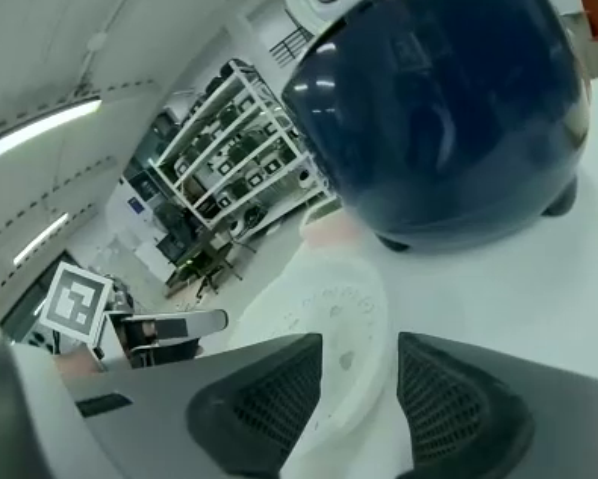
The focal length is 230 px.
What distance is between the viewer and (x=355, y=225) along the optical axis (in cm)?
33.7

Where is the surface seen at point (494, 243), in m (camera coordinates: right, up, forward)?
(0.182, -0.007, 0.166)

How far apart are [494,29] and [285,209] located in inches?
123.31

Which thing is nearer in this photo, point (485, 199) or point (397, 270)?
point (485, 199)

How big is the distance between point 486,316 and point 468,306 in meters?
0.018

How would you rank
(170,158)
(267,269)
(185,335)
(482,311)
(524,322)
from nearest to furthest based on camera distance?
(524,322), (482,311), (185,335), (267,269), (170,158)

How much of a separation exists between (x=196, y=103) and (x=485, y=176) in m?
3.530

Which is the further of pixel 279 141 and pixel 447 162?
pixel 279 141

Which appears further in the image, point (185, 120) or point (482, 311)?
point (185, 120)

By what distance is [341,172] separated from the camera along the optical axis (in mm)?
179

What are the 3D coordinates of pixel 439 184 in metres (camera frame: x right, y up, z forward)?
(0.089, 0.035, 0.125)

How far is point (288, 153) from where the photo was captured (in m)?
2.854

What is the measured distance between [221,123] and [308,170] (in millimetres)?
1333

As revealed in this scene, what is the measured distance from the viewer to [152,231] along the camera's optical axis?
5.804 meters

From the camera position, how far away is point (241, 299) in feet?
8.443

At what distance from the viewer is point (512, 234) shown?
6.12 inches

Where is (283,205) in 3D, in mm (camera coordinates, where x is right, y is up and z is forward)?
(-224, 484, 3318)

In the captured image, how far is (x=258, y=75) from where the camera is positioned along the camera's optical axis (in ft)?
8.521

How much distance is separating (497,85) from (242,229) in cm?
365.8

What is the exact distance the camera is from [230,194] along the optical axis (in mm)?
3452

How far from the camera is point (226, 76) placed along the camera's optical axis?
2408mm

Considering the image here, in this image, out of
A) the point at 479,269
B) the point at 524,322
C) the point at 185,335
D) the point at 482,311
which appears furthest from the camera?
the point at 185,335

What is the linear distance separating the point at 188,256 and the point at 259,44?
2.841m
